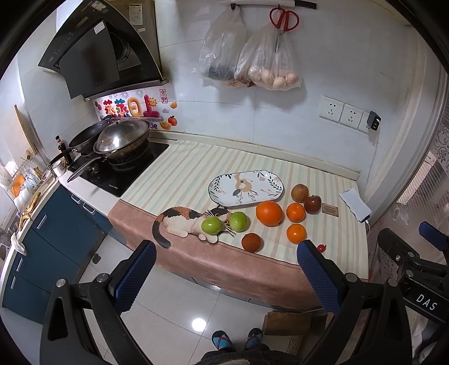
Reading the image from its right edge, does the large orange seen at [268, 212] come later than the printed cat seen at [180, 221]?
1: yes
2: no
2
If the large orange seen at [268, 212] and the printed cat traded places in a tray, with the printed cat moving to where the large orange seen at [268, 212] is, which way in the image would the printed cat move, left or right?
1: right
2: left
1
